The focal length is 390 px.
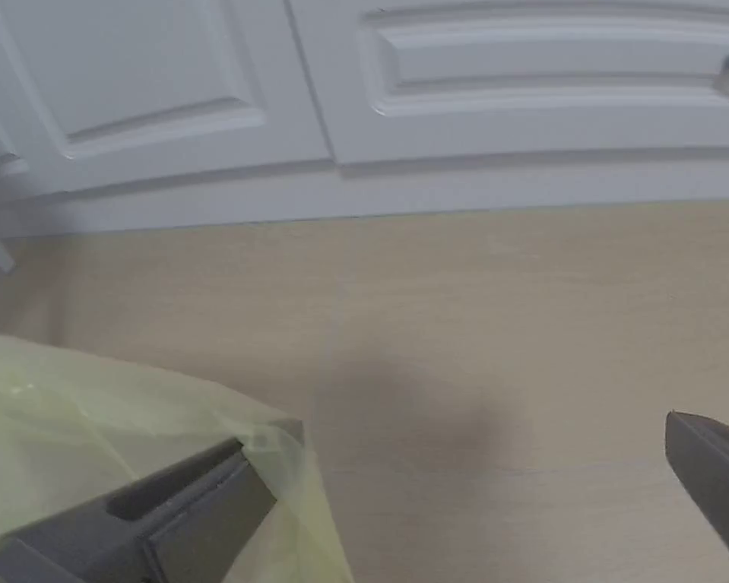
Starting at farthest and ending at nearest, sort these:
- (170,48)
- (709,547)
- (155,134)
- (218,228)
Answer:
1. (218,228)
2. (155,134)
3. (170,48)
4. (709,547)

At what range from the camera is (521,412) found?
265 mm

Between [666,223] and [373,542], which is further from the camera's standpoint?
[666,223]

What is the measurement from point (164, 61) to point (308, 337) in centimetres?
27.6

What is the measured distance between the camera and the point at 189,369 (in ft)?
1.21

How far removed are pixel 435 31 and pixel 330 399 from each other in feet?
0.95

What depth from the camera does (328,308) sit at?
0.37 m

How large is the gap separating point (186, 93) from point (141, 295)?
0.23 metres

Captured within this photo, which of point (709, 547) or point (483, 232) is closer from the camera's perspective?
point (709, 547)

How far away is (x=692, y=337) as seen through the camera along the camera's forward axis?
24.6 cm

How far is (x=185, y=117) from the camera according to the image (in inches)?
14.16

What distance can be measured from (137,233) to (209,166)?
0.683 feet

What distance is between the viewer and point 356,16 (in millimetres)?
248

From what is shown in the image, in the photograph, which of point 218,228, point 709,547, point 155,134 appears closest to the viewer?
point 709,547

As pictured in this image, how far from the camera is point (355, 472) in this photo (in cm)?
27.6

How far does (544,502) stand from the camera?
0.737ft

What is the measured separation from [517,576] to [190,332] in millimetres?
347

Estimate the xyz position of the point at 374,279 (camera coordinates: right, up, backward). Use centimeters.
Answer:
(0.9, 1.1, -37.7)

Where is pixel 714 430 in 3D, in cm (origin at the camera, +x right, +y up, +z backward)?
(7.4, -3.5, -6.4)

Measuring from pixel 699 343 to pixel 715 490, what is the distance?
26.4 centimetres

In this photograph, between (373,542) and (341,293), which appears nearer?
(373,542)

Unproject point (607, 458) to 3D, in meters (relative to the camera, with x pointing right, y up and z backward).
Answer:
(0.155, -0.120, -0.224)

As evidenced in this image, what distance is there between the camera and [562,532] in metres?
0.21
